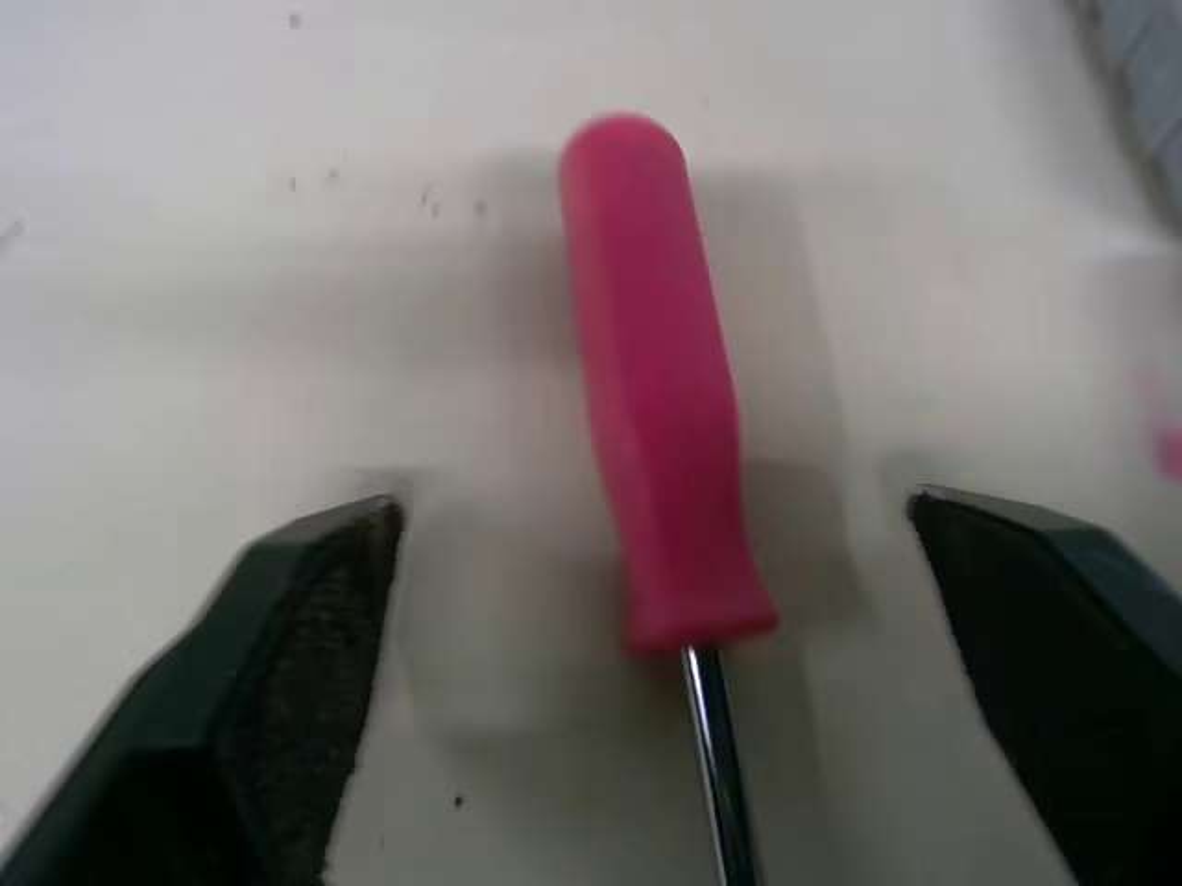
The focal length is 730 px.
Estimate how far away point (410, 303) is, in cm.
11.7
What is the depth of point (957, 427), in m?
0.115
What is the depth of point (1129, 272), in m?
0.128
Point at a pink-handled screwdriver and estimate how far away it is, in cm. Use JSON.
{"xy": [662, 425], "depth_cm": 9.3}
